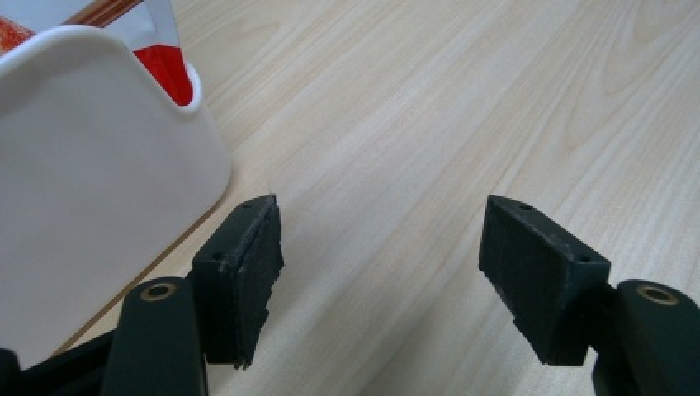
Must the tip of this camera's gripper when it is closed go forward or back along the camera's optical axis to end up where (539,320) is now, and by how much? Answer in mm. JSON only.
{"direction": "back", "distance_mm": 43}

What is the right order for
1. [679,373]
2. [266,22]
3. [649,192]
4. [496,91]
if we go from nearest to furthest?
[679,373]
[649,192]
[496,91]
[266,22]

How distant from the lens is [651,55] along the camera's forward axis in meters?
0.18

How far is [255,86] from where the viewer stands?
0.19 meters

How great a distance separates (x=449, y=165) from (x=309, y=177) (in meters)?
0.06

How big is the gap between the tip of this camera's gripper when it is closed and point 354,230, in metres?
0.03

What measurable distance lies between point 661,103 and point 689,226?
0.06 m

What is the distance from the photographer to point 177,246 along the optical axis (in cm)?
14.8

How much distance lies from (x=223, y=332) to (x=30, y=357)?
0.306ft

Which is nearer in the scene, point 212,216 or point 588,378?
point 588,378

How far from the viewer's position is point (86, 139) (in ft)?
0.28

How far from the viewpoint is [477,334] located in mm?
125

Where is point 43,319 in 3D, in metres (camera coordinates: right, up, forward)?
(-0.094, -0.037, 0.109)

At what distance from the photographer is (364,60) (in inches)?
7.45

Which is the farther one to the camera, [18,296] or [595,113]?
[595,113]

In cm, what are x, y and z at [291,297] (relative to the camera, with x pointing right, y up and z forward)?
(-2.2, -3.8, 13.5)

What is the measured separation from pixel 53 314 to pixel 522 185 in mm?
174

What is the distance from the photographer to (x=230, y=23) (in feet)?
0.69

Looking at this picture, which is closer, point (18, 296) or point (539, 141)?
point (18, 296)

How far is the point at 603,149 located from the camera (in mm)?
154

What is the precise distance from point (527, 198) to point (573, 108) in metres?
0.06

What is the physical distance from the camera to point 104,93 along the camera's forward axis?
0.268ft

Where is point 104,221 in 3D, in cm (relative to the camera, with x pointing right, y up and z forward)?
(-7.3, -0.7, 10.5)

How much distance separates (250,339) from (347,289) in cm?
6.2

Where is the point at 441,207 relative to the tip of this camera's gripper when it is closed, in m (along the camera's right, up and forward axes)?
(0.028, 0.004, 0.034)

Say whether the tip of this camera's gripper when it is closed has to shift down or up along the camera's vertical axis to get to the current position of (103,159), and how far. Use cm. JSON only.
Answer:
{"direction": "up", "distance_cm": 1.8}

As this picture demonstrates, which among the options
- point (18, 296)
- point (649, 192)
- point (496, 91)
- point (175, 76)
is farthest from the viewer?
point (496, 91)
